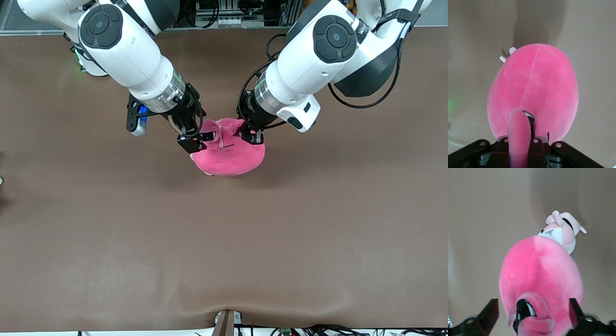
How much should the claw move across and up or down to aim at the small pale puppy near (562, 231)? 6.4 cm right, 9.3 cm up.
In the direction the gripper is pointing, how far off is the small pale puppy near (562, 231)? 20.4 cm.
